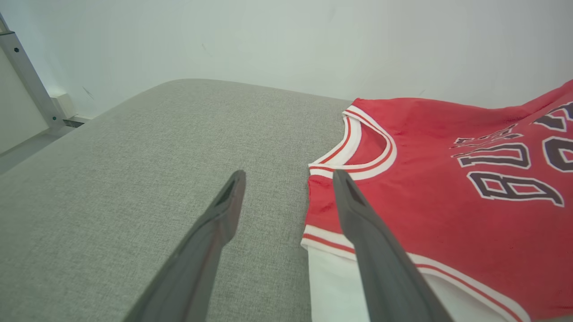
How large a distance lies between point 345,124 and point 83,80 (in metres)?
0.88

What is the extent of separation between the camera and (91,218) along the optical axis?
17.7cm

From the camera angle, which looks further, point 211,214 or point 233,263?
point 233,263

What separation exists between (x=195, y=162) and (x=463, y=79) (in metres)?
0.65

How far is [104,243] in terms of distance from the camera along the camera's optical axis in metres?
0.16

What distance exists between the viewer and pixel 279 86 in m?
0.60

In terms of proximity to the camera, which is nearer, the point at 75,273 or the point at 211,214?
the point at 211,214

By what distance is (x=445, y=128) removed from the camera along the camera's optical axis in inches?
10.98

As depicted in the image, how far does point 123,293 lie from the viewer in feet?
0.47

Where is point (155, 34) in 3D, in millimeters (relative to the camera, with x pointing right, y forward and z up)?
(-360, 572, 373)

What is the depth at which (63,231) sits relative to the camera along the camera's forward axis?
6.54 inches

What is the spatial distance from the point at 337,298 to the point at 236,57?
1.993 ft

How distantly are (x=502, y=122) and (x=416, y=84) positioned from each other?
33.0 centimetres

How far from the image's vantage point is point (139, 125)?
0.28 m

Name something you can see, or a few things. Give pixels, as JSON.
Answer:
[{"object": "metal post", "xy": [27, 76]}]

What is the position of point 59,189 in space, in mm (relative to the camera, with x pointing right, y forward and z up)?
(-218, 195, -19)

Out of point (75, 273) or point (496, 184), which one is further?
point (496, 184)

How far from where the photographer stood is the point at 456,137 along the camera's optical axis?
0.899 ft
